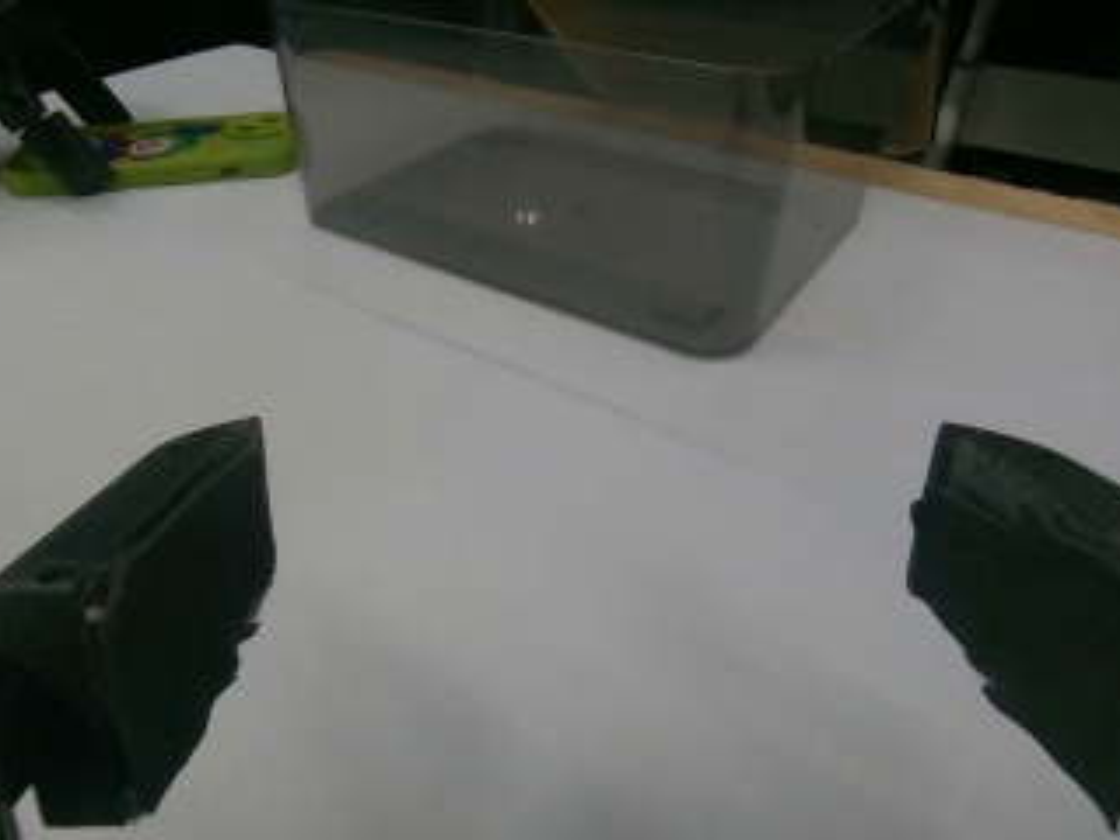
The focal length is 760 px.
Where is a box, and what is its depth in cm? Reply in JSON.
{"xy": [558, 145], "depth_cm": 25.7}
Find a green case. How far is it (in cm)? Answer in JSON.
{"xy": [229, 148], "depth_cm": 41.4}
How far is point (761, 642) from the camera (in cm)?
18.2
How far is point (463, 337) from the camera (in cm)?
28.7
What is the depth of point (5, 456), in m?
0.238
